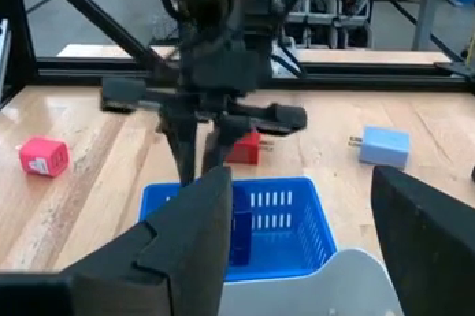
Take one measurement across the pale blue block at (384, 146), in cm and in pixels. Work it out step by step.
Physical size ≈ 5.2 cm
Edge pixels: (362, 143), (408, 151)
Size in pixels = √((408 − 362)² + (151 − 143)²) = 47 px
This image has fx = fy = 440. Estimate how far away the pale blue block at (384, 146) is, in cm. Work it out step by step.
Distance = focal length × physical size / size in pixels = 440 × 5.2 / 47 = 48.7 cm
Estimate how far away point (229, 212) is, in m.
0.095
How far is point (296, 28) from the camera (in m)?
2.220
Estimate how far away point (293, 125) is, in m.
0.404
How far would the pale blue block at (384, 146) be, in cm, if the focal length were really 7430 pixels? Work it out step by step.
Distance = focal length × physical size / size in pixels = 7430 × 5.2 / 47 = 822.0 cm
